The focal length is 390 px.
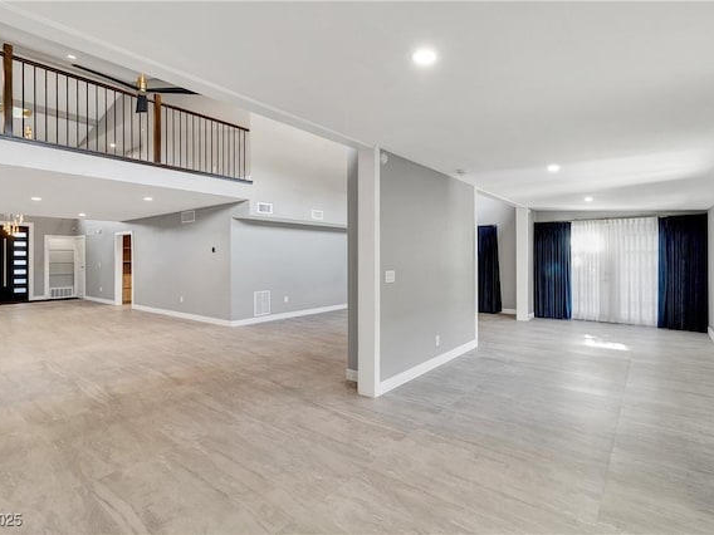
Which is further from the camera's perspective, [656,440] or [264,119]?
[264,119]

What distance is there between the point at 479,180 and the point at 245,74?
381cm

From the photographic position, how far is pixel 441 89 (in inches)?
96.2

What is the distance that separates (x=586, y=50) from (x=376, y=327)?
2621 mm

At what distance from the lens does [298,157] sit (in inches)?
317

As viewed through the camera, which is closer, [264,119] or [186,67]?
[186,67]

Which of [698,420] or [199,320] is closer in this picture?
[698,420]

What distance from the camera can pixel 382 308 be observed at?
3839mm

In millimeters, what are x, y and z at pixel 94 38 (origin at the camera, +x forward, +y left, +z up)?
(1833, 1252, 1096)

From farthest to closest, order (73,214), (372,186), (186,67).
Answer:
1. (73,214)
2. (372,186)
3. (186,67)

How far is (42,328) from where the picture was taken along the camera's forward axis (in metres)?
7.30

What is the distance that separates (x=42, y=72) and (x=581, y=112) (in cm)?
998

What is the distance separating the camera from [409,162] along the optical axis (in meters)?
4.24

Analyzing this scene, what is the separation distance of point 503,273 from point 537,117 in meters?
6.96

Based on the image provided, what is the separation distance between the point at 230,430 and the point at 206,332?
4.35 m

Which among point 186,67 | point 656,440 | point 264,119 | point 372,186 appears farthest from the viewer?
point 264,119

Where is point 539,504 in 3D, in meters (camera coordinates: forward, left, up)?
(2.10, -0.99, -1.28)

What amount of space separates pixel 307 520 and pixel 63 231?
1454 centimetres

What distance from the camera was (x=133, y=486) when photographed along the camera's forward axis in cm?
224

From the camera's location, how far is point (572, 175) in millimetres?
4730

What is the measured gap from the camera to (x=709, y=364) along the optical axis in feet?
16.0

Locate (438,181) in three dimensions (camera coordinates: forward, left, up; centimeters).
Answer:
(480, -100, 107)

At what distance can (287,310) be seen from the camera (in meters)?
8.70
